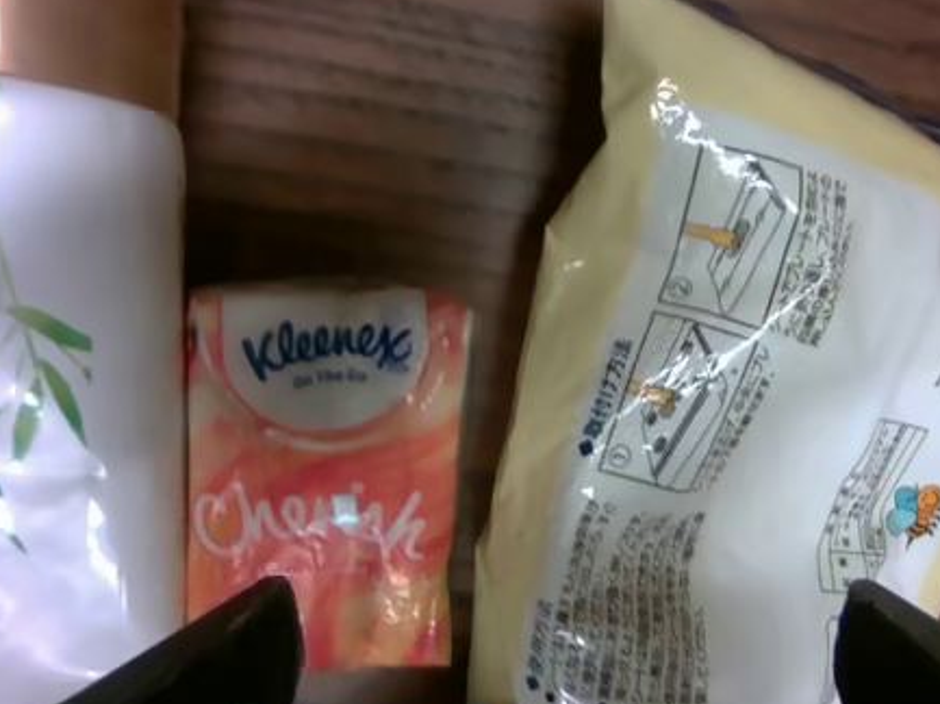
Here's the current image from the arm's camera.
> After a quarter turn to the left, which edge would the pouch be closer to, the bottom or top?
top
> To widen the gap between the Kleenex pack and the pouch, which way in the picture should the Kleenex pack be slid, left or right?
left
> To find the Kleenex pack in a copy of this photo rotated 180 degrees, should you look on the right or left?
right
